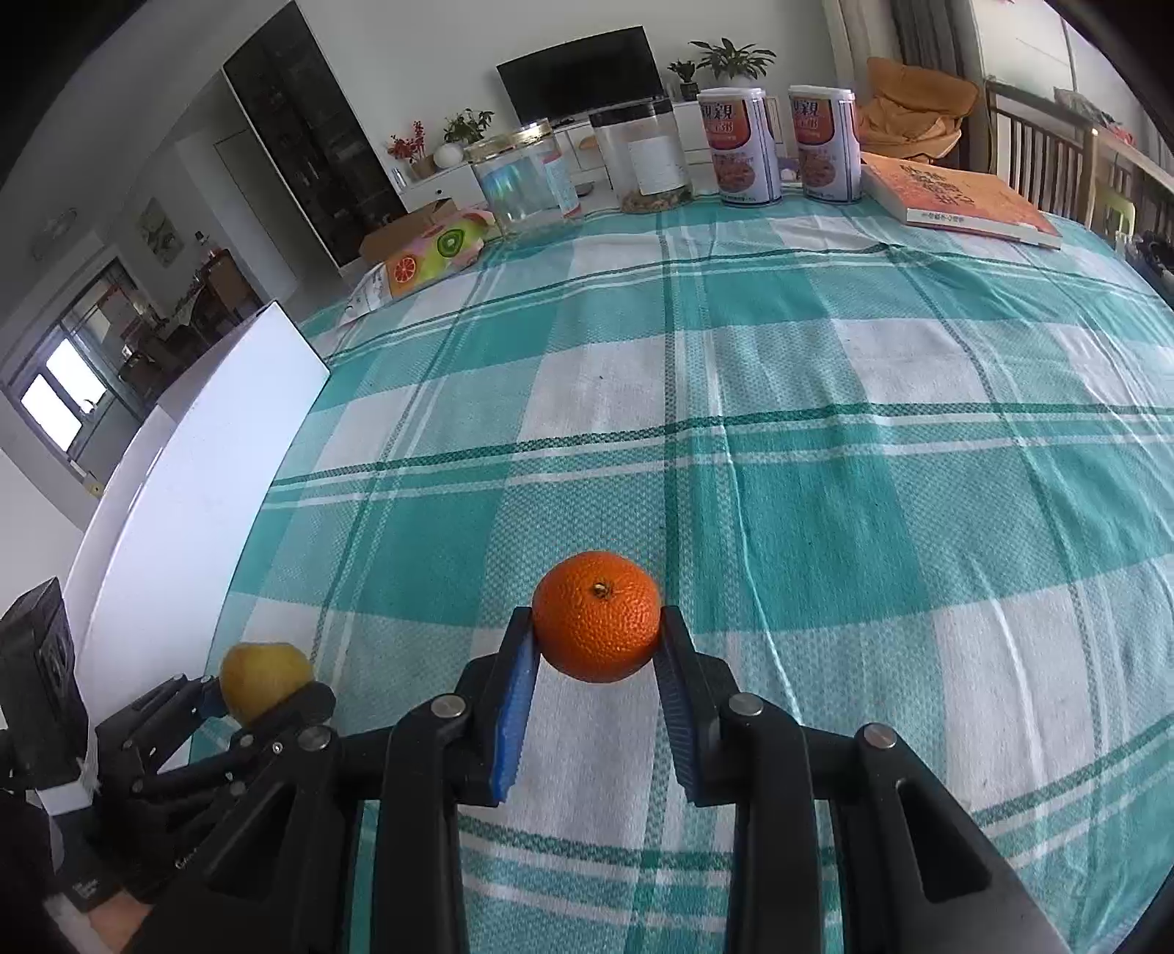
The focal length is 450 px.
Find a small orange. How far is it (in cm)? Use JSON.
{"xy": [596, 615], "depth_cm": 10.6}
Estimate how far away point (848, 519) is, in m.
0.155
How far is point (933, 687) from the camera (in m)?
0.110
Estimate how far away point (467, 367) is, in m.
0.294
